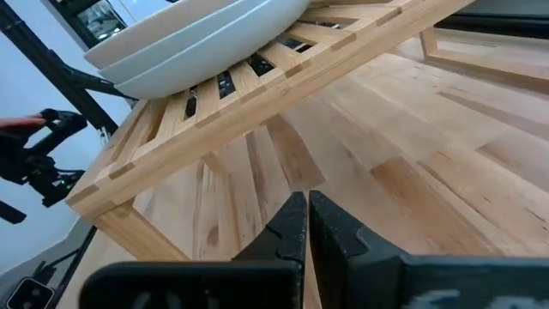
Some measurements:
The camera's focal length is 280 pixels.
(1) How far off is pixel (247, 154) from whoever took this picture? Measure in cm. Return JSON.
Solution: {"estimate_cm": 46.8}
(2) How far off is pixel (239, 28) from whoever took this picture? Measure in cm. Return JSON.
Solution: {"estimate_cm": 16.9}
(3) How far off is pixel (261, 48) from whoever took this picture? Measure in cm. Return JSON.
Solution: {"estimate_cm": 21.5}
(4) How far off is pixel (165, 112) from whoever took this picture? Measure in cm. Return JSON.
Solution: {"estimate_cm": 19.8}
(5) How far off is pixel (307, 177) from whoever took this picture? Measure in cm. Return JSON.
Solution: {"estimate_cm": 34.8}
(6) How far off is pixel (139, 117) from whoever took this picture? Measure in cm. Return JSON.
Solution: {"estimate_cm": 24.6}
